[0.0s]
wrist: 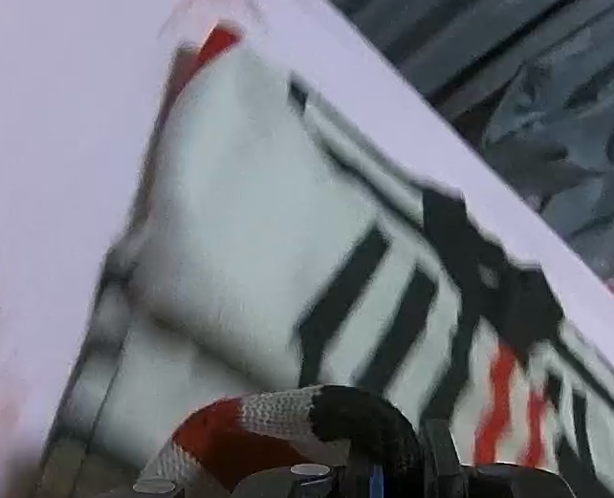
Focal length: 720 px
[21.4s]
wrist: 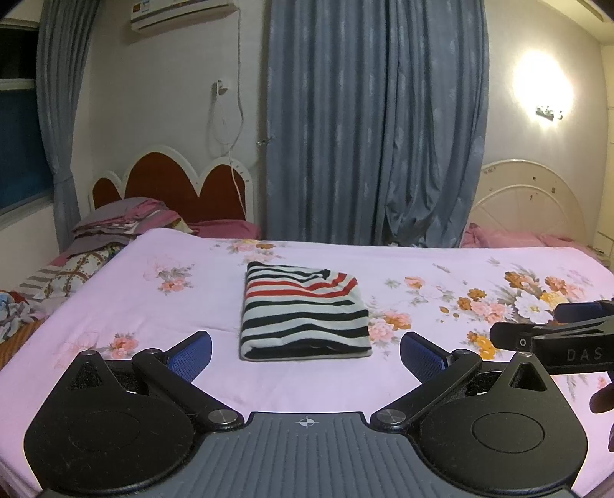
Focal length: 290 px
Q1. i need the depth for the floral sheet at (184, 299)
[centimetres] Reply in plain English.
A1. It's roughly 56.4 cm from the lens.

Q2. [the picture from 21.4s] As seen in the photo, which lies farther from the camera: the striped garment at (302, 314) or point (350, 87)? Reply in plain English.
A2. Point (350, 87) is farther.

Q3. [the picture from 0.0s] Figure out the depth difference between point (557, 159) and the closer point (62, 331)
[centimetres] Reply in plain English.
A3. 136.2 cm farther.

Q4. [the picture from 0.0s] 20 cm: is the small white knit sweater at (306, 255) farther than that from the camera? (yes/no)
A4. Yes

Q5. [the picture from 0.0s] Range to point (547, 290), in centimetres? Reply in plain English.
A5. About 52.8 cm from the camera.

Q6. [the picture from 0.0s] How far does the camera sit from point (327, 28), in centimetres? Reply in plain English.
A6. I'd say 51.7 cm.

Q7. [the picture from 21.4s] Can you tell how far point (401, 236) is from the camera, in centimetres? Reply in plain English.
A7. It's about 186.4 cm away.

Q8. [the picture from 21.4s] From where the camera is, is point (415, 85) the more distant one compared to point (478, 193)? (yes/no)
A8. No

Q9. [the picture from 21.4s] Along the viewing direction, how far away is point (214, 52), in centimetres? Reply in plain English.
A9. About 153.7 cm from the camera.

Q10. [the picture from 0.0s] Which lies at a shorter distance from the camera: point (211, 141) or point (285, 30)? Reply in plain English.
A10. Point (211, 141), by the look of it.

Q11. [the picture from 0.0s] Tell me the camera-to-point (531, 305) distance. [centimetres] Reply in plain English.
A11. Around 48.8 cm.

